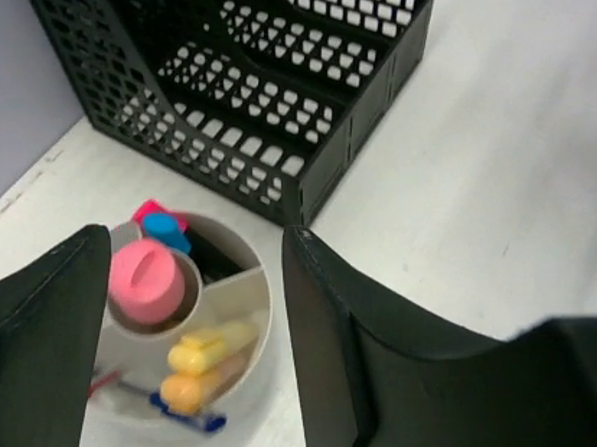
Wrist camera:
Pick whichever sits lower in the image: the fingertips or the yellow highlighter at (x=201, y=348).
The yellow highlighter at (x=201, y=348).
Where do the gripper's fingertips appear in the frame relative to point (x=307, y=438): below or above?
Above.
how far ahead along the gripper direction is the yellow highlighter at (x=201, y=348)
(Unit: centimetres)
4.3 centimetres.
